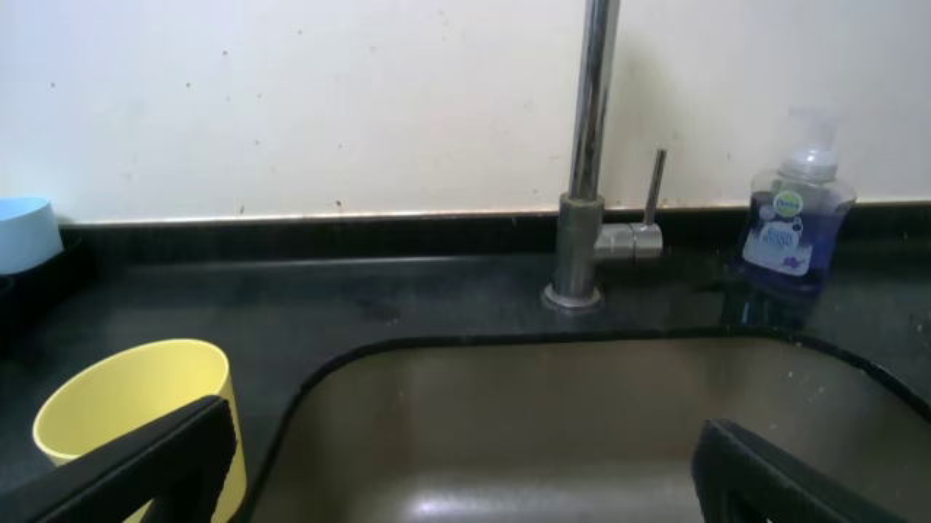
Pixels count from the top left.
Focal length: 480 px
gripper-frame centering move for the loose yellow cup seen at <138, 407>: left 6.8 in, then down 4.2 in
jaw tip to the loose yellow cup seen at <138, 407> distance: 9.1 in
